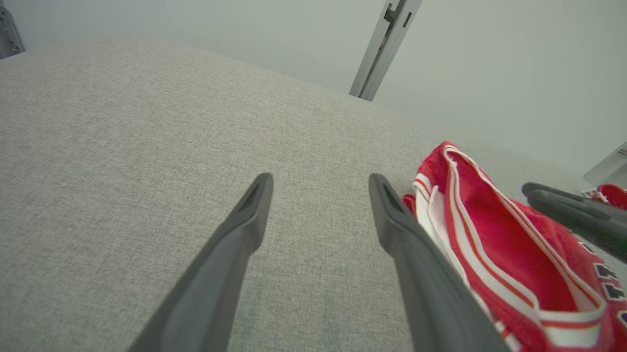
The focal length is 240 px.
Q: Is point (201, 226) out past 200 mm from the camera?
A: No.
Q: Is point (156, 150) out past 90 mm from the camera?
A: Yes.
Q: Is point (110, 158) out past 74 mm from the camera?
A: Yes.
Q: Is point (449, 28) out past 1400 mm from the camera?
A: No.
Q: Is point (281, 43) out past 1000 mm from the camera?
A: No.
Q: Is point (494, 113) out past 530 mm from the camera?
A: Yes.
